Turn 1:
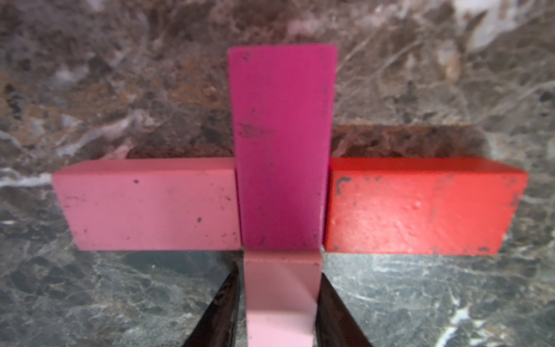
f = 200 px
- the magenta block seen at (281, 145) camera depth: 0.059 meters
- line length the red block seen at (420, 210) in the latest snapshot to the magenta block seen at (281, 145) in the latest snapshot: 0.051 meters
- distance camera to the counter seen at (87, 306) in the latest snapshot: 0.103 meters
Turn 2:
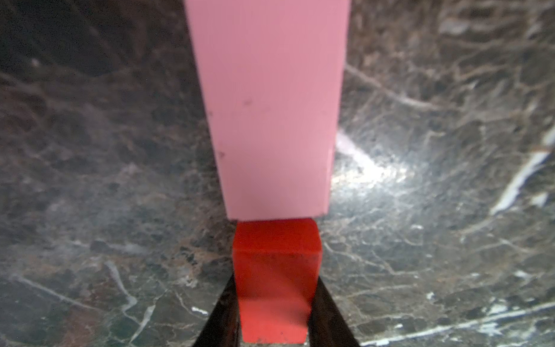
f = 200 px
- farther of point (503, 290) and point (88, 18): Point (503, 290)
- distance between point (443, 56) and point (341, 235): 0.064 meters
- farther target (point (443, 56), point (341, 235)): Point (341, 235)
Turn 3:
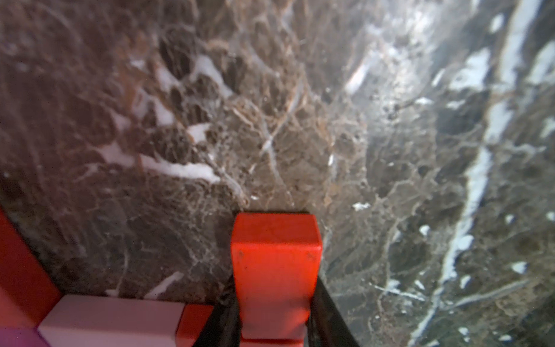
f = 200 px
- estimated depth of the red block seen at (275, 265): 0.066 meters
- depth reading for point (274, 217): 0.073 meters
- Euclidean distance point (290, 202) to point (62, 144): 0.077 meters
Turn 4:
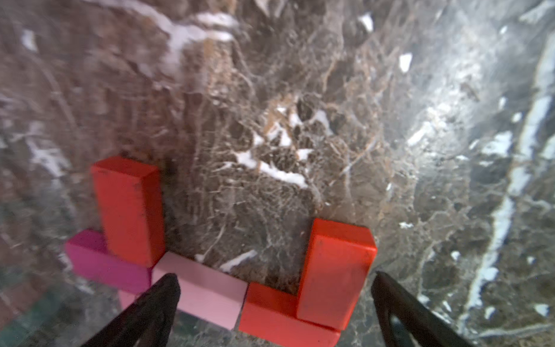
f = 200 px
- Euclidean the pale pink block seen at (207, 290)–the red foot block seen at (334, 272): 0.078 meters
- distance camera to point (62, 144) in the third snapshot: 0.063 meters
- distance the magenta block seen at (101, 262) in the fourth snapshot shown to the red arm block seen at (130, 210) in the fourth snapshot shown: 0.057 meters
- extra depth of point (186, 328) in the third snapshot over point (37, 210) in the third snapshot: 0.021 meters
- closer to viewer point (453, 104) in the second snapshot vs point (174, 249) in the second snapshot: Point (453, 104) in the second snapshot
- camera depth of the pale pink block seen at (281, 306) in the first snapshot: 0.079 meters
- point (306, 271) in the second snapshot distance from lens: 0.068 meters
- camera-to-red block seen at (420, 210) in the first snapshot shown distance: 0.067 meters
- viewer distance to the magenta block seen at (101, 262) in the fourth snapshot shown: 0.133 meters
